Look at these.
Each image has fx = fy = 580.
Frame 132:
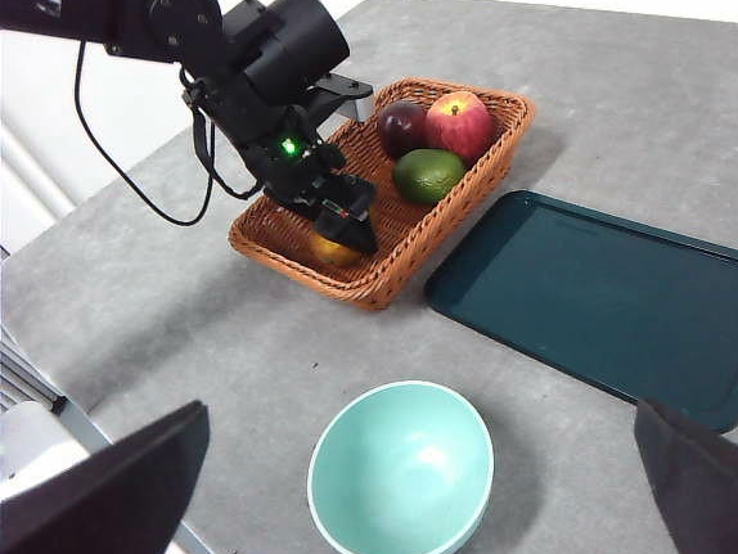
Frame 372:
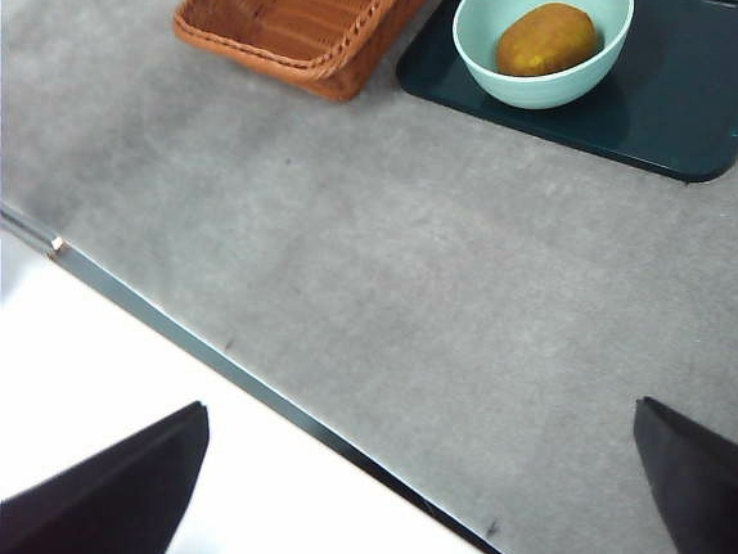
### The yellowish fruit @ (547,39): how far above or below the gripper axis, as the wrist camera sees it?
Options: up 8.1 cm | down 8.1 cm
up 8.1 cm

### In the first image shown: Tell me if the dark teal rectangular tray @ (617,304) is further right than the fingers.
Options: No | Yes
Yes

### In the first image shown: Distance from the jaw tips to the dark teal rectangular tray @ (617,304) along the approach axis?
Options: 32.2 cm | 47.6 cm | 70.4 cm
32.2 cm

